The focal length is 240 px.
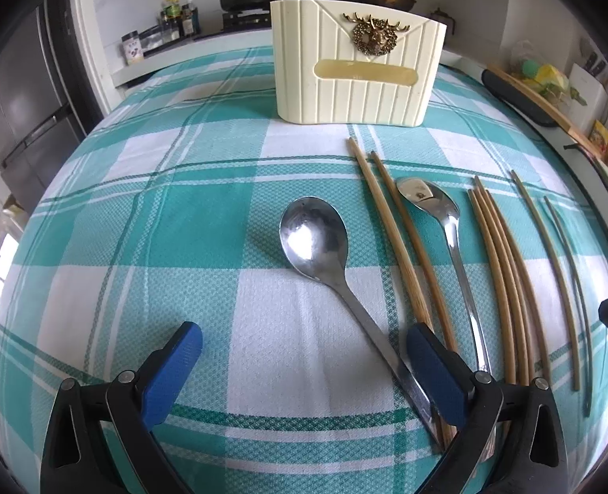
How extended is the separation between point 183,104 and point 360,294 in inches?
13.15

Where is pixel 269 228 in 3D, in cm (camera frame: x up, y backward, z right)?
(1.1, -14.5, -2.1)

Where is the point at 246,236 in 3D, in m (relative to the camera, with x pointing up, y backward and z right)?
(0.007, -0.142, -0.034)

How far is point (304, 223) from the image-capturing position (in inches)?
4.81

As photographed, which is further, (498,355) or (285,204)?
(285,204)

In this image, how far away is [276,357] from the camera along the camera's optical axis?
0.104 m

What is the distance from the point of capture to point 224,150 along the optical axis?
19.3 cm

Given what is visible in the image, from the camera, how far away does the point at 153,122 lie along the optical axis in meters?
0.248

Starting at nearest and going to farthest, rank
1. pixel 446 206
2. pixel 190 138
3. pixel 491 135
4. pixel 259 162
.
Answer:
pixel 446 206 → pixel 259 162 → pixel 190 138 → pixel 491 135

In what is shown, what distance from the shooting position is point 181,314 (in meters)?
0.114

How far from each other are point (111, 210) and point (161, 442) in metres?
0.180

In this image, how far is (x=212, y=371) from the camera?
0.324 ft

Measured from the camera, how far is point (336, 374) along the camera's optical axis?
9.9cm

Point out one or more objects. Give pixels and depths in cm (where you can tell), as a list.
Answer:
- fridge (24, 93)
- large steel spoon (317, 246): 12.3 cm
- smaller spoon (436, 203): 13.8 cm
- teal-and-white checked cloth (186, 215): 15.2 cm
- cream ribbed utensil holder (356, 68): 16.7 cm

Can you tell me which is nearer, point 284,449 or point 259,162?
point 284,449

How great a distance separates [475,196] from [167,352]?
0.226 meters

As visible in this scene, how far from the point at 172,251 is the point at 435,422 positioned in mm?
174

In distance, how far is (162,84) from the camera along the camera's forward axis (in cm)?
36.7
